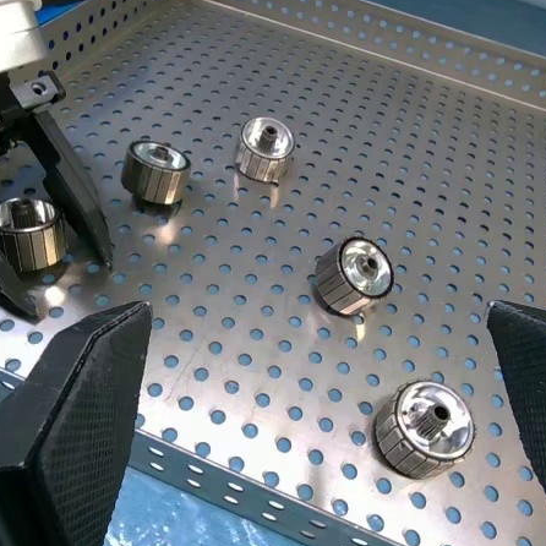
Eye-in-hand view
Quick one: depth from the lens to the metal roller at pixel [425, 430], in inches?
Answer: Depth: 7.7 inches.
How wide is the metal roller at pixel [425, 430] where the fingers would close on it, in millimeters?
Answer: roughly 42 millimeters
